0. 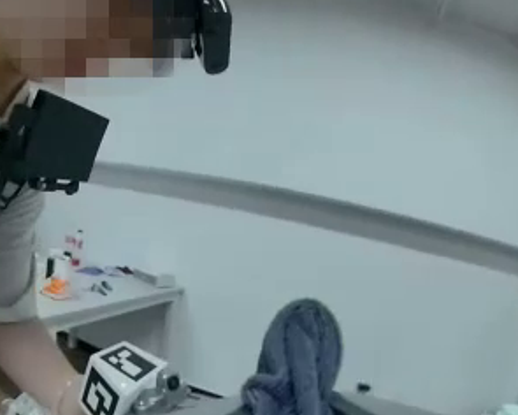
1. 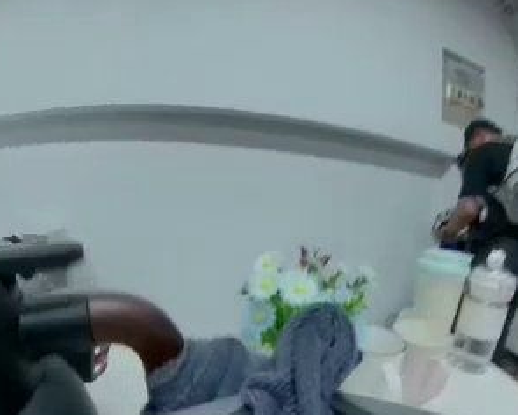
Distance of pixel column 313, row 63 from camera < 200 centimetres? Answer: yes
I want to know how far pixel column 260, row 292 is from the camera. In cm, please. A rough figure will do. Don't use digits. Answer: twenty-seven centimetres
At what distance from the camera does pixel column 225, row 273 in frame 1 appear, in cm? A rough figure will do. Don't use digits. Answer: one hundred forty-nine centimetres
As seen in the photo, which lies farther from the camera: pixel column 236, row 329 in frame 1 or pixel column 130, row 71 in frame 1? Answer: pixel column 236, row 329 in frame 1
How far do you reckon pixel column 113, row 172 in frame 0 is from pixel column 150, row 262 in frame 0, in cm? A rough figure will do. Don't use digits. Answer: seventy centimetres
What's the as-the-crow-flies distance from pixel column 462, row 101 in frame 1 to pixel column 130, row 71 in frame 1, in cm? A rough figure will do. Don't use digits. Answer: two hundred twelve centimetres
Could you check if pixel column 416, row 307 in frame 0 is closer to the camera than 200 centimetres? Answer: yes
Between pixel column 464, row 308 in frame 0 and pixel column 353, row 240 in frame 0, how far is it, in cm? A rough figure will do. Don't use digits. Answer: eighty-two centimetres
